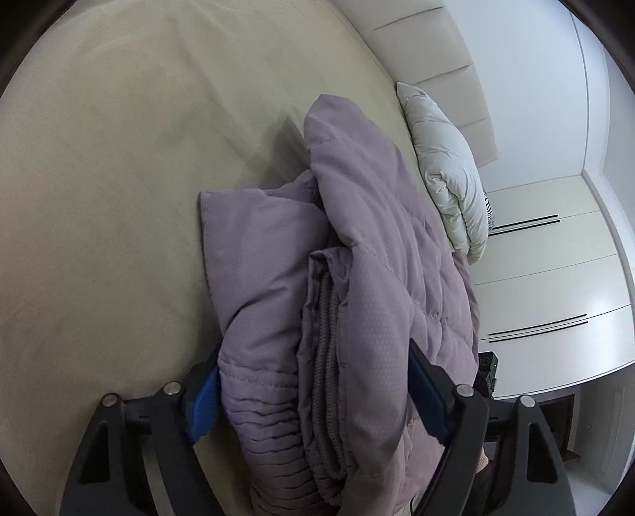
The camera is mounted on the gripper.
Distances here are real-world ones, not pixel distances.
Measure the straight-line distance from the spot at pixel (x=127, y=262) to the spot at pixel (x=257, y=422). Tell me briefly.
Answer: It comes to 7.9 centimeters.
Locate a beige bed and estimate the distance from the camera (cm).
Answer: (x=119, y=178), 6.8 centimeters
The white puffer garment is how far from the camera? Tell me briefly.
Answer: 80.2 centimeters or so.
Give a pixel on the mauve quilted puffer jacket, and its distance along the optical axis in cm.
Answer: (x=368, y=238), 10.1 centimeters
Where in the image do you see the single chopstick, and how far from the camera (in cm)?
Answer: The camera can't see the single chopstick from here.
What distance is the spot at pixel (x=229, y=283) from the camera at? Tell me briefly.
Answer: Approximately 9.1 centimeters.
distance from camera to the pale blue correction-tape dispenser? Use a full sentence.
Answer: This image doesn't seem to have a pale blue correction-tape dispenser in it.
